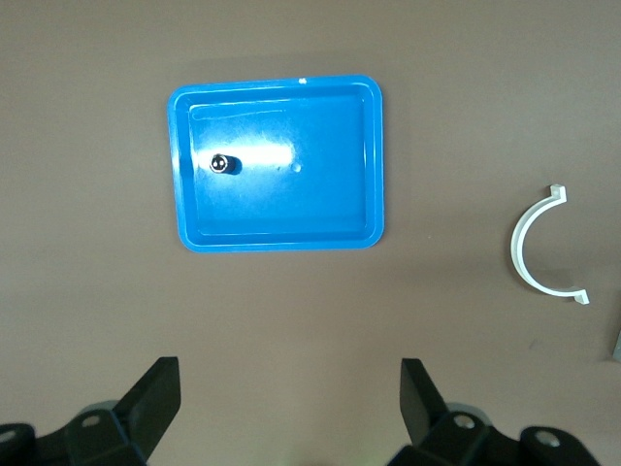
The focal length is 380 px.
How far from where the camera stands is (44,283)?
67.5cm

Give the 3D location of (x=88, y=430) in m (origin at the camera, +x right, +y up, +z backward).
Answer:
(-0.061, -0.052, -0.100)

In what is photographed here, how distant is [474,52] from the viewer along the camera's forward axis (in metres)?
0.569

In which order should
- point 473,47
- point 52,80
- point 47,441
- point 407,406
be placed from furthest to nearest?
1. point 52,80
2. point 473,47
3. point 407,406
4. point 47,441

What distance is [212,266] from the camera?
650 mm

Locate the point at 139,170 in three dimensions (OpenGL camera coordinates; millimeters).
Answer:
(-294, 113, -631)

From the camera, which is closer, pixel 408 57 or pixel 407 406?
pixel 407 406

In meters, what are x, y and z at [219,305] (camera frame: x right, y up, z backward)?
(-0.165, -0.120, -0.661)

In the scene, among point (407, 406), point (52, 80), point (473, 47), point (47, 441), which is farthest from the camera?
point (52, 80)

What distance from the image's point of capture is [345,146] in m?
0.603

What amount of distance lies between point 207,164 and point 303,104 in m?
0.185

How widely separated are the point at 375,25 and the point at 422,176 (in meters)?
0.242

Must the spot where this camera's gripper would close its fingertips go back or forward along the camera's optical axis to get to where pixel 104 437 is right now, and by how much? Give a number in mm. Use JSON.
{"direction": "back", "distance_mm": 68}

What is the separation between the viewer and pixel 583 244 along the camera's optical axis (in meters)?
0.606

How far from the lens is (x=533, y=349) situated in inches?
25.20

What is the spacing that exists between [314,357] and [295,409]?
0.109 m

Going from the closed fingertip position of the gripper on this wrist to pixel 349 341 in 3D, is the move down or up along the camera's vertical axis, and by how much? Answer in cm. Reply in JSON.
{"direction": "down", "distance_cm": 12.0}

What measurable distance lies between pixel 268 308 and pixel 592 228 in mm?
549

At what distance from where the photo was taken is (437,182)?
605mm

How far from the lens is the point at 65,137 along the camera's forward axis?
2.065 ft

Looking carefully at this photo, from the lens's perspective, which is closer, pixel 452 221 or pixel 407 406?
pixel 407 406

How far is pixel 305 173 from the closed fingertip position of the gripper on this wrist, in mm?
480

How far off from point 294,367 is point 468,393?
12.22 inches

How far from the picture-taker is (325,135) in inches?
23.70

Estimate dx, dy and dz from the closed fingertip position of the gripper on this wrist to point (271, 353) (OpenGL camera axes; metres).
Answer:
(-0.065, -0.146, -0.505)

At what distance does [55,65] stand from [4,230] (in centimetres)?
30.2

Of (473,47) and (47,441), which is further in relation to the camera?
(473,47)
